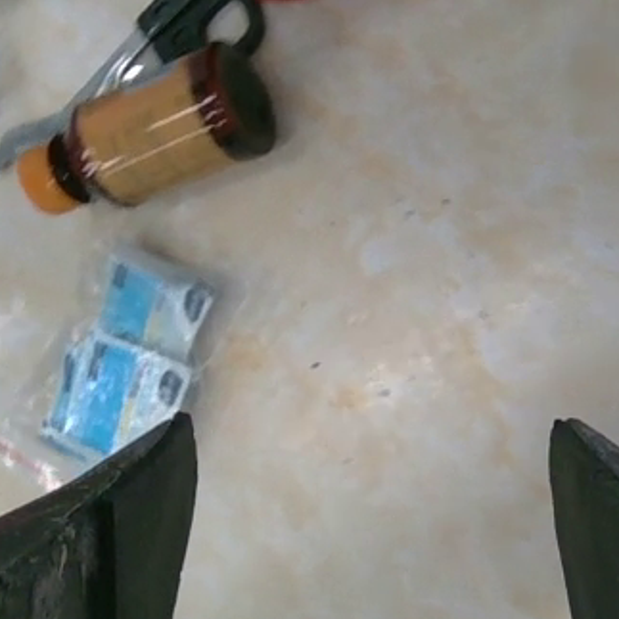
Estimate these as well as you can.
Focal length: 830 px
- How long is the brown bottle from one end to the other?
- About 4.1 inches.
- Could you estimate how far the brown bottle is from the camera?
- About 11.6 inches.
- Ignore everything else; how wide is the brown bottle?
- About 1.5 inches.
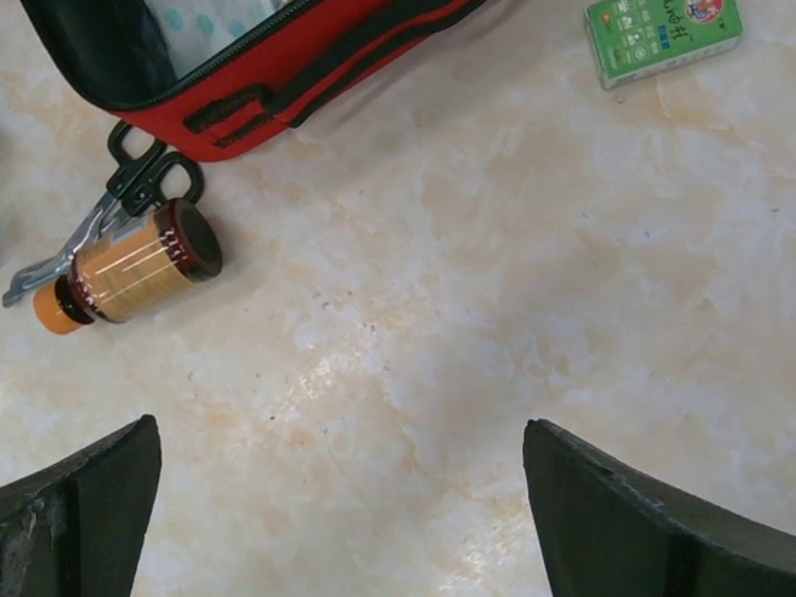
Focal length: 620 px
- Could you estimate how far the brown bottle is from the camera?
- About 11.9 inches.
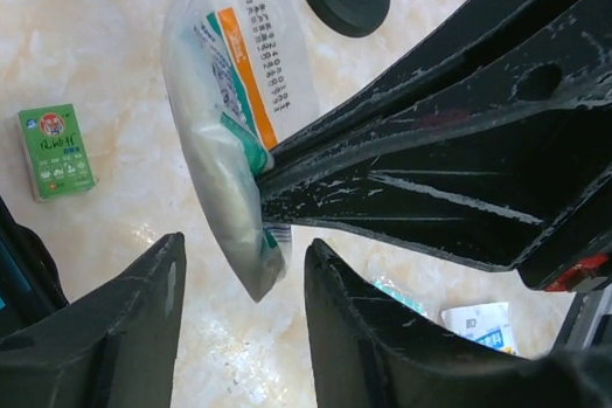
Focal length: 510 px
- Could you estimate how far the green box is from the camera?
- About 12.5 inches.
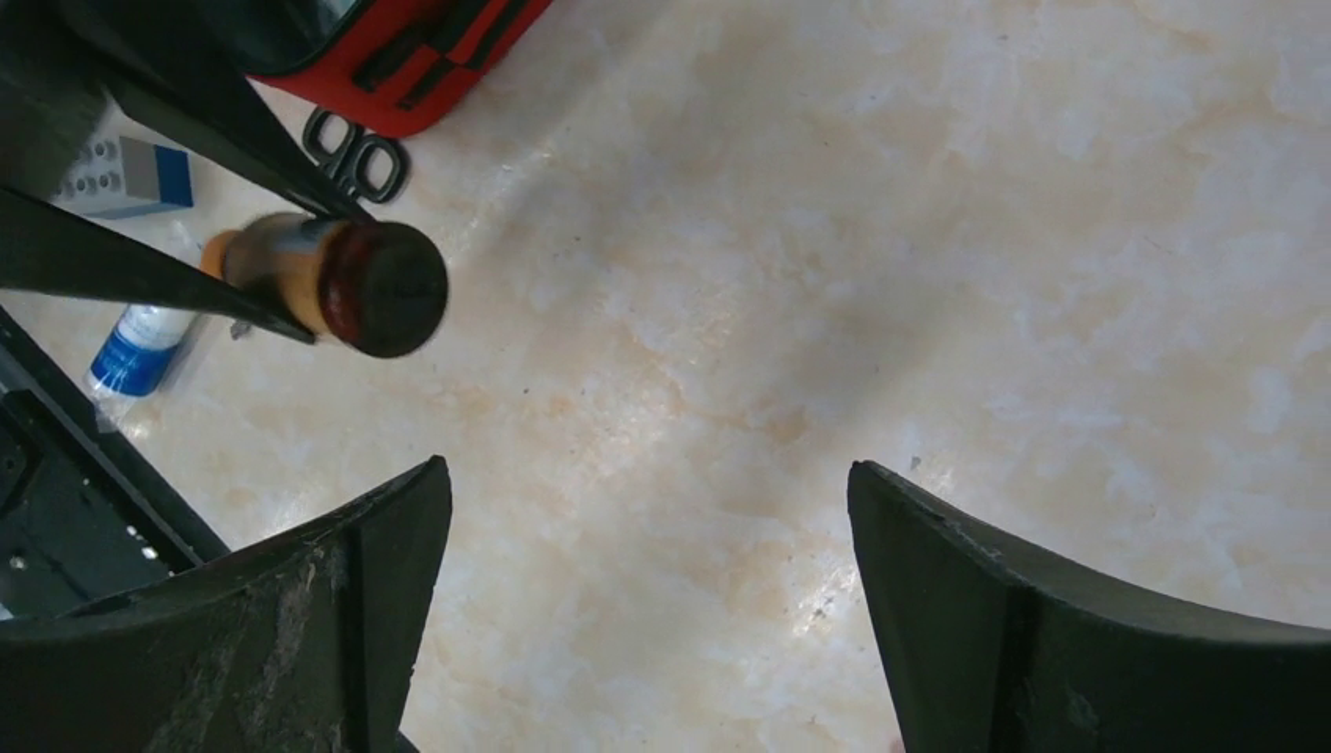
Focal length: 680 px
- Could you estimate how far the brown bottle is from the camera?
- About 8.0 inches.
